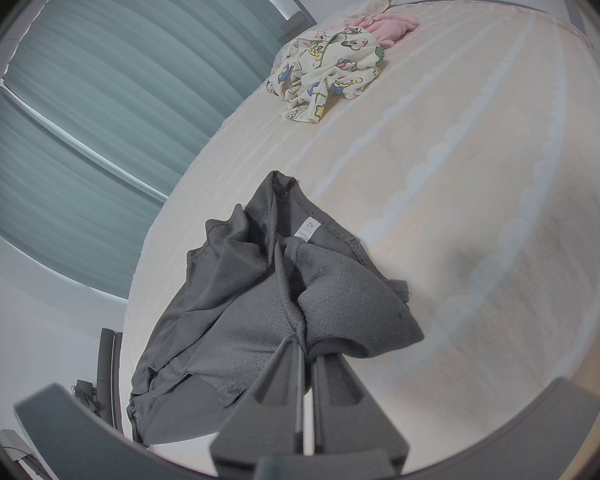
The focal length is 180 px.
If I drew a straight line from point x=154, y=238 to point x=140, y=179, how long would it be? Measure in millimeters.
approx. 876 mm
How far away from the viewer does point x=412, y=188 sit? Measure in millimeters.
approx. 118 mm
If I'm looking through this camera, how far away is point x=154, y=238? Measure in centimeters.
approx. 78.0 cm
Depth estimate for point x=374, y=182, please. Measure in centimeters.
approx. 14.1 cm
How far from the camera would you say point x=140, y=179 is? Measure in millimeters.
approx. 1181 mm
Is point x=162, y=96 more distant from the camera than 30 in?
yes
